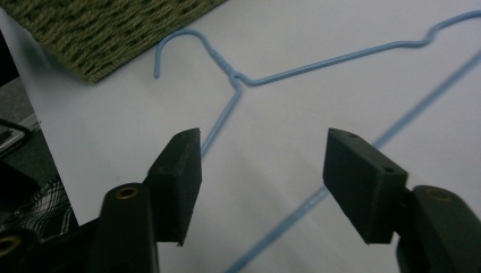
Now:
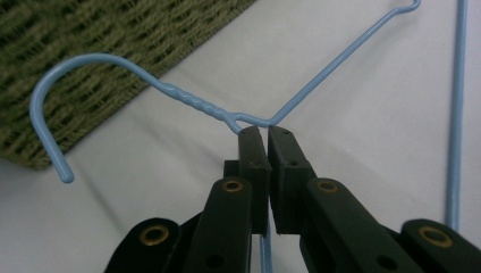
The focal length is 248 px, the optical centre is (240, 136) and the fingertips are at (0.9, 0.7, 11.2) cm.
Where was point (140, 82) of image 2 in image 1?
[169, 28]
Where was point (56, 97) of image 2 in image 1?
[110, 28]
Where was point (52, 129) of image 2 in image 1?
[104, 53]
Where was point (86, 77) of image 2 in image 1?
[132, 16]
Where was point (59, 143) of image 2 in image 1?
[106, 66]
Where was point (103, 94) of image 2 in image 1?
[142, 32]
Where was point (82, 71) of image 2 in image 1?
[130, 10]
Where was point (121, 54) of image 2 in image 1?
[159, 2]
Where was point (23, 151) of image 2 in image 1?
[82, 67]
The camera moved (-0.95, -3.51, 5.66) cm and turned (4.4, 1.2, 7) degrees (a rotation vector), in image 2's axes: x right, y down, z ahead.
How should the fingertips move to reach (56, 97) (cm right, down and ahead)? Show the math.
Same point in image 1: (110, 28)
Lens distortion: small
Corrected for the turn = (110, 28) rotated by (-4.4, -1.2, -7) degrees = (96, 65)
Disparity in x = 96 - 56 = 40 px
Pixels from centre = 96 - 240 = -144 px
Depth = (focal length * move right - pixels from centre * move ahead) / disparity = (248 * (-0.95) - (-144) * 5.66) / 40 = (-235.6 - (-815.04)) / 40 = 579.44 / 40 = 14.5 cm
Right of the camera = (x - centre x) * depth / focal length = (56 - 240) * 14.5 / 248 = -10.8 cm
Down from the camera = (y - centre y) * depth / focal length = (97 - 136) * 14.5 / 248 = -2.3 cm
Offset = (right, down, depth) - fingertips = (-10.8, -2.3, 14.5) - (0.9, 0.7, 11.2) = (-11.7, -3.0, 3.3) cm
Between the fingers? no
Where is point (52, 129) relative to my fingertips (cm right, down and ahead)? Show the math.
Same point in image 1: (104, 53)
Lens distortion: small
Corrected for the turn = (104, 53) rotated by (-4.4, -1.2, -7) degrees = (92, 90)
Disparity in x = 92 - 52 = 40 px
Pixels from centre = 92 - 240 = -148 px
Depth = (focal length * move right - pixels from centre * move ahead) / disparity = (248 * (-0.95) - (-148) * 5.66) / 40 = (-235.6 - (-837.68)) / 40 = 602.08 / 40 = 15.1 cm
Right of the camera: about -11.6 cm
Down from the camera: about -0.4 cm
Offset = (right, down, depth) - fingertips = (-11.6, -0.4, 15.1) - (0.9, 0.7, 11.2) = (-12.5, -1.1, 3.9) cm
Between the fingers? no
